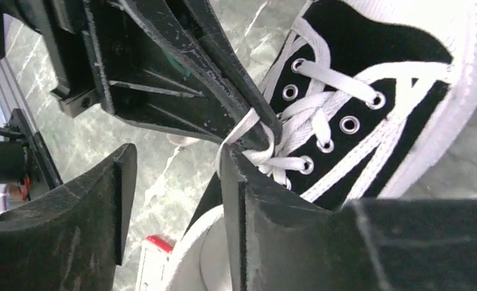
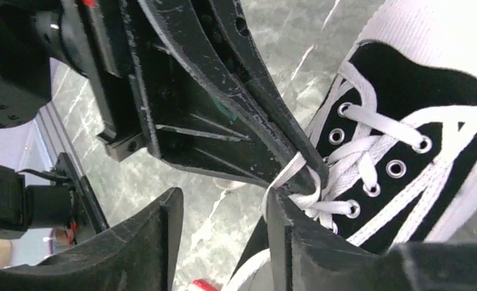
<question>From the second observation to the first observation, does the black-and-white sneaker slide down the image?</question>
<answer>no</answer>
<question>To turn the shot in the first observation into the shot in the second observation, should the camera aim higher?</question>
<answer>yes</answer>
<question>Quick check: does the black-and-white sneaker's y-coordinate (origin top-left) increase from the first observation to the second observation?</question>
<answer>yes</answer>
